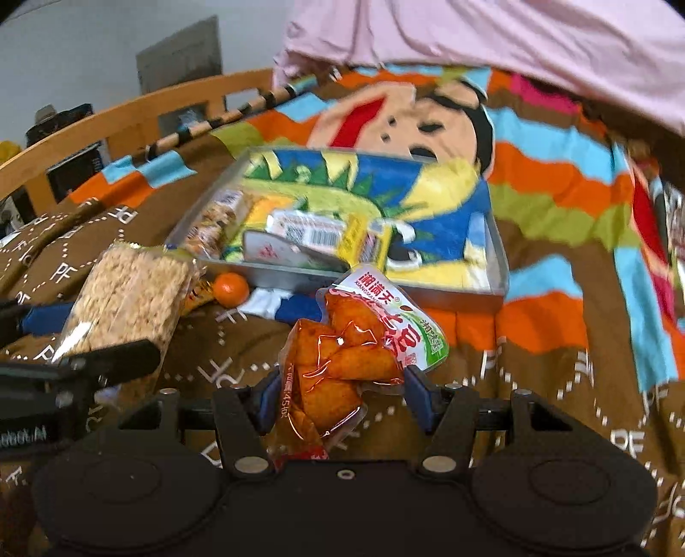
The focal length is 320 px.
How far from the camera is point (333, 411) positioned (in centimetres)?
12.6

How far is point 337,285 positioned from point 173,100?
65.6 centimetres

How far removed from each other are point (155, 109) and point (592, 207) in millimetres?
813

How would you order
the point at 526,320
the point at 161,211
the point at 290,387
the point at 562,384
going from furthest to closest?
the point at 161,211 > the point at 526,320 > the point at 562,384 > the point at 290,387

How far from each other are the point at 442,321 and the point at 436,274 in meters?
0.063

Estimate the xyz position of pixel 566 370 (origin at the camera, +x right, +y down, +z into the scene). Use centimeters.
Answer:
(16.2, 5.5, 19.2)

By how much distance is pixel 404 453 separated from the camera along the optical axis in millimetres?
181

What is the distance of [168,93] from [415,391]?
72.7 centimetres

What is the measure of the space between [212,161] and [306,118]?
0.202 m

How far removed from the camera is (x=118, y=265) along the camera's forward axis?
0.540 feet

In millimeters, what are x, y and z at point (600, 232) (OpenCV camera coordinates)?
(338, -84, 321)

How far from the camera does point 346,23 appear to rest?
2.162 feet

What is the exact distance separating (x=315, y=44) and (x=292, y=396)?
2.928ft

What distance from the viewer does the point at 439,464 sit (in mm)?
56

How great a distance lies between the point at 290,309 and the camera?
0.933 feet

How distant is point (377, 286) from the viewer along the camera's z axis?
0.172 m

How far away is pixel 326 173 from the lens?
1.484ft

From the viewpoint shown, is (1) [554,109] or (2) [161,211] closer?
(2) [161,211]

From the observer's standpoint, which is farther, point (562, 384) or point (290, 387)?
point (562, 384)

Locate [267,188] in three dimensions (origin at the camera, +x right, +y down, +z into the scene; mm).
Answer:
(-115, -155, 439)

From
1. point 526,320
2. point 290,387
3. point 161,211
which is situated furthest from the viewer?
point 161,211

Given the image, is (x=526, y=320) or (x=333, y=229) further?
(x=333, y=229)

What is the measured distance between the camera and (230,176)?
43.0cm
